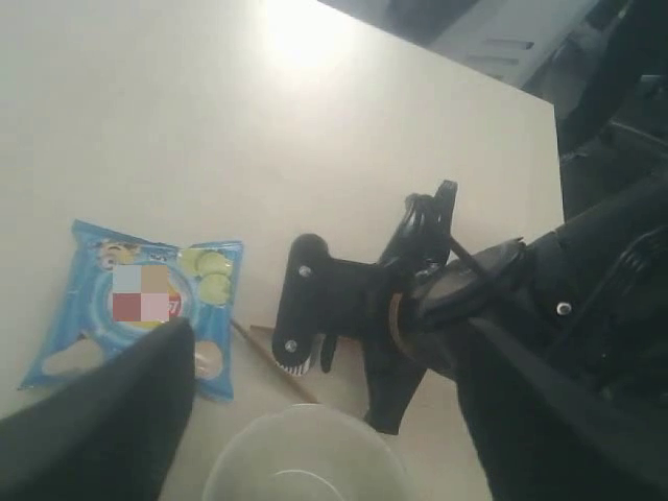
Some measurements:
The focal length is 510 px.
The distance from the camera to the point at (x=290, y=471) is 13 in.
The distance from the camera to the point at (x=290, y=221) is 19 in.
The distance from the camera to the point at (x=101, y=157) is 18 in.
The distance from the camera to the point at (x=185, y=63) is 22 in.
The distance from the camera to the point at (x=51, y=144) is 18 in.
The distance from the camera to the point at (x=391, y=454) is 13 in.
